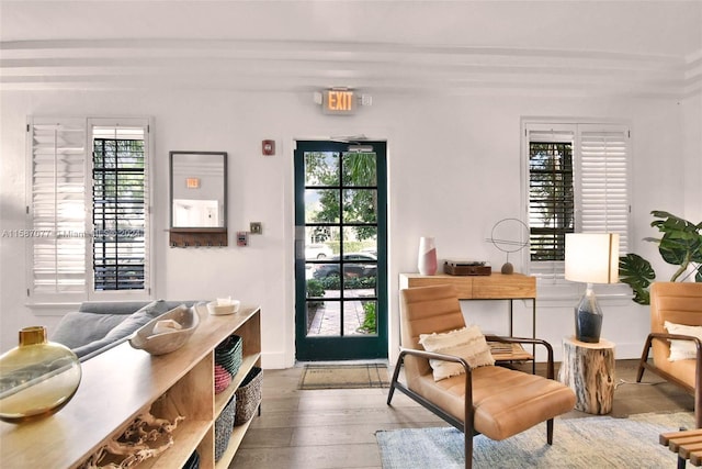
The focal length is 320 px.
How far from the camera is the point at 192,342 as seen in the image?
1474 millimetres

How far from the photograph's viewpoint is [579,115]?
3.38 meters

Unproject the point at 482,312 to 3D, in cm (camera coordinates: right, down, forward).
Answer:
(133, 79, 330)

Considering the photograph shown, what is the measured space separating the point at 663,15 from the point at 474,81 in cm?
131

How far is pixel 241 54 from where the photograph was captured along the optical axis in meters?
2.68

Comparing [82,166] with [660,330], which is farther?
[82,166]

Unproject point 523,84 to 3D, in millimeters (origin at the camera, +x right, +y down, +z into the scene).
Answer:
(1667, -1450, 3133)

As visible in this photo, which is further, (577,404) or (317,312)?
(317,312)

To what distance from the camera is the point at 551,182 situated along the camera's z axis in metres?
3.38

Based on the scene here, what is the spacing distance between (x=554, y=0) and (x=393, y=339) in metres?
2.98

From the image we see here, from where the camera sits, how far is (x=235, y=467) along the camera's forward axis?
182 centimetres

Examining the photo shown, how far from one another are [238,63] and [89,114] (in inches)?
64.4

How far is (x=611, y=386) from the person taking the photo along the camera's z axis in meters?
2.32

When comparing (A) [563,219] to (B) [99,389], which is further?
(A) [563,219]

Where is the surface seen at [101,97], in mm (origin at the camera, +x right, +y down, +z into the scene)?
(-2429, -1335, 3160)

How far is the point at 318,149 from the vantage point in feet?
10.9

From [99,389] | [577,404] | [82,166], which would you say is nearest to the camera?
[99,389]

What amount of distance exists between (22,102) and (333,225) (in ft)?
10.6

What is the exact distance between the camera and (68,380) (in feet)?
2.86

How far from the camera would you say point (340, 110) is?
124 inches

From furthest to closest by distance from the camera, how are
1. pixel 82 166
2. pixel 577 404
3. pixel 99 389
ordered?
1. pixel 82 166
2. pixel 577 404
3. pixel 99 389

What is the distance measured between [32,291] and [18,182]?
41.5 inches

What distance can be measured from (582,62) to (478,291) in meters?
2.20
